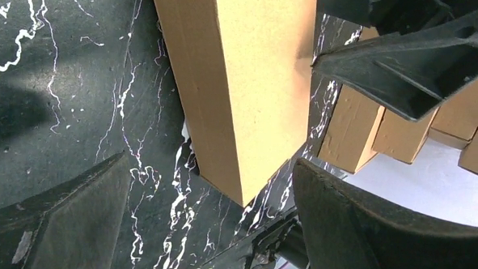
Which side should the gripper move toward to decrease its distance from the cardboard at pixel (x=401, y=138)?
right
How should the box at pixel (x=357, y=117) be displaced, using the camera's left/right, up/down and forward/back directions, so that it sits where the cardboard at pixel (x=401, y=138) is? [cm] A rough figure will do. Use signs: + is left and up and forward.
-7, -3, 1
